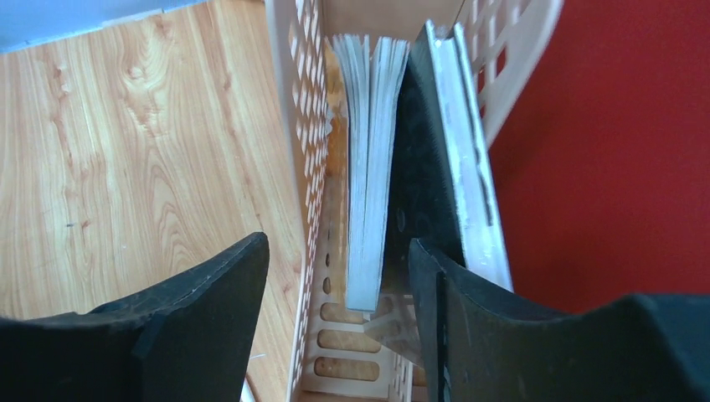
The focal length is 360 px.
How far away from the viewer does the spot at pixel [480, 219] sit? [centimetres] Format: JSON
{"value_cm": 13.3}
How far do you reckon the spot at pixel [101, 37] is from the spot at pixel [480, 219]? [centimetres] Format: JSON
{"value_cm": 46.1}
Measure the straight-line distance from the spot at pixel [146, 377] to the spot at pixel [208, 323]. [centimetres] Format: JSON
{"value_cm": 2.7}
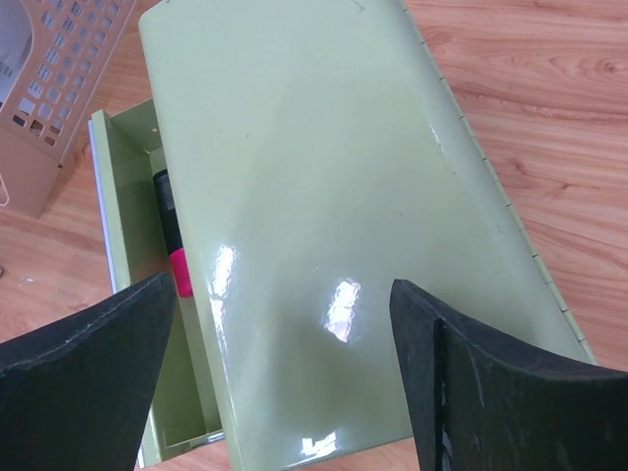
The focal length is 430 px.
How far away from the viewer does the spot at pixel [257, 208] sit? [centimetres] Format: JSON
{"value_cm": 20.3}
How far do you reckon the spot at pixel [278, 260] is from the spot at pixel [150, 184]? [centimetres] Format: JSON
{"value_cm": 18.8}
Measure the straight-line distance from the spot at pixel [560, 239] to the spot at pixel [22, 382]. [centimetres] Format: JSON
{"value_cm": 37.7}
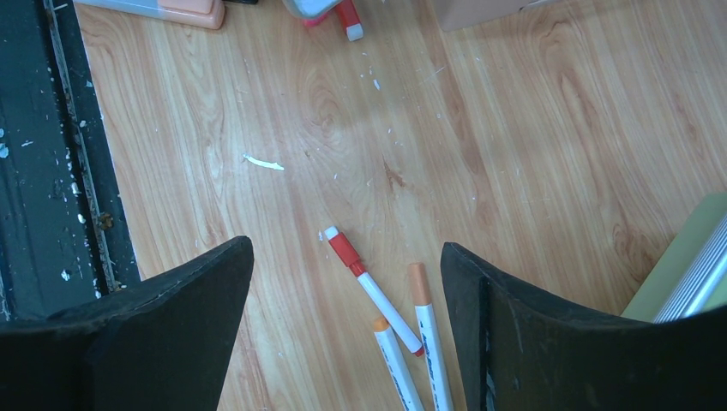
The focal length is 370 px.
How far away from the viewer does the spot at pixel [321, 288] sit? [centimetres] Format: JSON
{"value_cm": 27.3}
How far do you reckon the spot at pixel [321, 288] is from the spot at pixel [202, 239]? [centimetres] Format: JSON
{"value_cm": 9.6}
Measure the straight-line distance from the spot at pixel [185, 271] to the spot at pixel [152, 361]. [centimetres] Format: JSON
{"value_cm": 3.1}
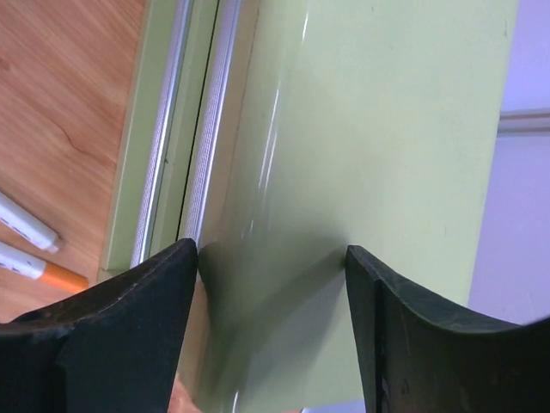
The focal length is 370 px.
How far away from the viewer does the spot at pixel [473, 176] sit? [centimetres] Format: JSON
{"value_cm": 19.2}
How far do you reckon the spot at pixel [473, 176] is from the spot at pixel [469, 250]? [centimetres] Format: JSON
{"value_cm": 4.0}
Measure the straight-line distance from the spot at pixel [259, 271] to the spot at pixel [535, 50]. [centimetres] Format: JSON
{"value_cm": 55.2}
